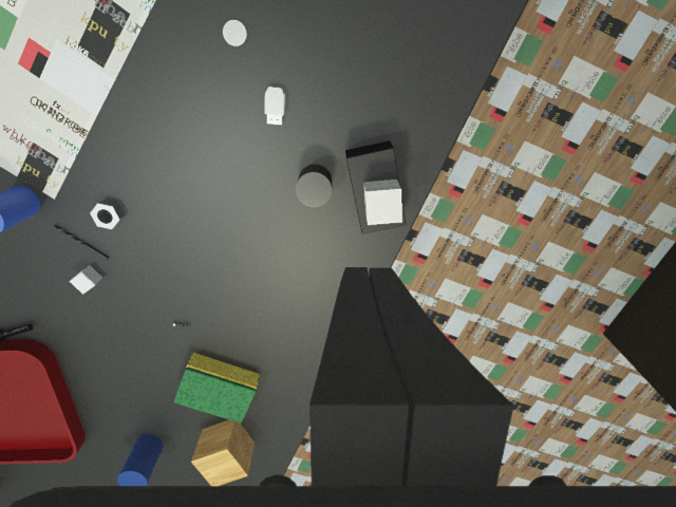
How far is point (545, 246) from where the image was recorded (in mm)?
1415

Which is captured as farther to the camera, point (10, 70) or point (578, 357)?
point (578, 357)

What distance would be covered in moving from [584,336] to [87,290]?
5.230 feet

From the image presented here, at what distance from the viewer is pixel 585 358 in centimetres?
160.3

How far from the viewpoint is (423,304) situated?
1.505 m

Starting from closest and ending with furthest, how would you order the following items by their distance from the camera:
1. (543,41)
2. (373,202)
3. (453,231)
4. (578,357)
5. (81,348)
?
(373,202)
(81,348)
(543,41)
(453,231)
(578,357)

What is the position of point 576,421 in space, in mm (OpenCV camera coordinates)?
(936, 662, 1733)

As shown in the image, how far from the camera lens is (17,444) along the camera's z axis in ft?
1.999

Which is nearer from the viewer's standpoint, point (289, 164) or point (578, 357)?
point (289, 164)

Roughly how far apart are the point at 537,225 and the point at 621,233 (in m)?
0.275

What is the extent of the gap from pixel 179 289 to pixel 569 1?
120.6 cm

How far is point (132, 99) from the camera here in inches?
16.64

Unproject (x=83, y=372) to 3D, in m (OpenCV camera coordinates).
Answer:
(-0.323, 0.151, 0.561)

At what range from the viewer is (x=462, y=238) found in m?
1.402

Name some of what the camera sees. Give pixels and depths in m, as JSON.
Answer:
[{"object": "cylinder", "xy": [314, 186], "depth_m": 0.425}, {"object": "coin", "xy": [235, 33], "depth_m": 0.397}, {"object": "nut", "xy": [102, 218], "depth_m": 0.467}, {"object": "block", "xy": [382, 202], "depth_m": 0.396}, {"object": "box", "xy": [372, 170], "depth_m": 0.416}, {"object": "plug", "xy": [275, 105], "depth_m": 0.416}]

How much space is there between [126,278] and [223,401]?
187 millimetres

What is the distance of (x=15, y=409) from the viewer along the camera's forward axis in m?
0.583

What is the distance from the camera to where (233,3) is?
15.32 inches
